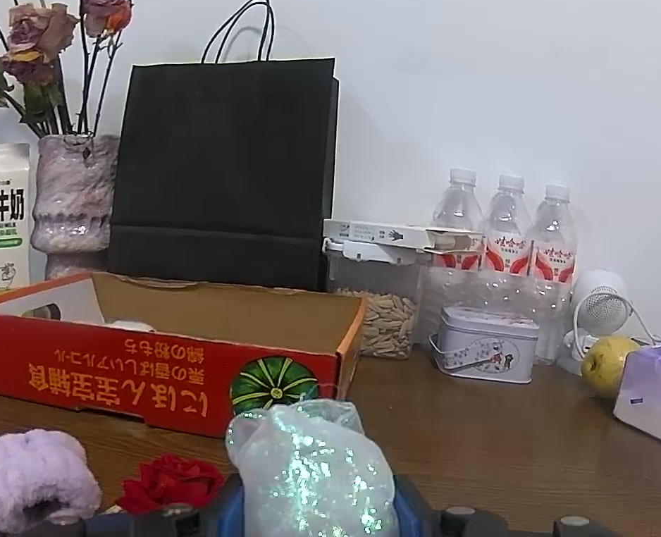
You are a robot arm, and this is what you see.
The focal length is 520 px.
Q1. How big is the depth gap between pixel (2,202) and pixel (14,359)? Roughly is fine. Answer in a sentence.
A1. Pixel (2,202) sits deeper in the scene than pixel (14,359), by 199 millimetres.

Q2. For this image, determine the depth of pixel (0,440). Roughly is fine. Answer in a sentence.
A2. Seen from the camera, pixel (0,440) lies at a depth of 199 millimetres.

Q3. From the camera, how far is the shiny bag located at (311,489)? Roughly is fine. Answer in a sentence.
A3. The distance between the lens and the shiny bag located at (311,489) is 116 millimetres.

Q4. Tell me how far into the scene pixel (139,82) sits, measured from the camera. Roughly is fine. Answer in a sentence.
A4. From where the picture was taken, pixel (139,82) is about 571 millimetres away.

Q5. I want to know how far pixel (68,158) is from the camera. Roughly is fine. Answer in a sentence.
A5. The estimated depth of pixel (68,158) from the camera is 564 millimetres.

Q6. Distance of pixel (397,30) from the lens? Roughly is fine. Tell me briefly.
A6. The image puts pixel (397,30) at a depth of 635 millimetres.

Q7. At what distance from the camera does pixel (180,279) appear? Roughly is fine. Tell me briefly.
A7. The range from the camera to pixel (180,279) is 576 millimetres.

